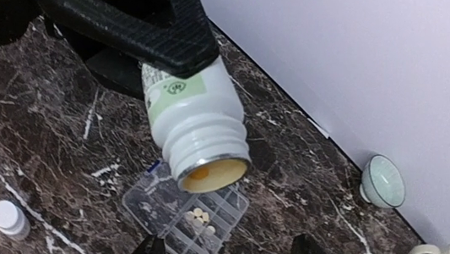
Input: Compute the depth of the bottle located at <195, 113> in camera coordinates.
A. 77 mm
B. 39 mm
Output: A.
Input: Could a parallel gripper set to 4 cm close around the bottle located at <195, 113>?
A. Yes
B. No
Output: A.
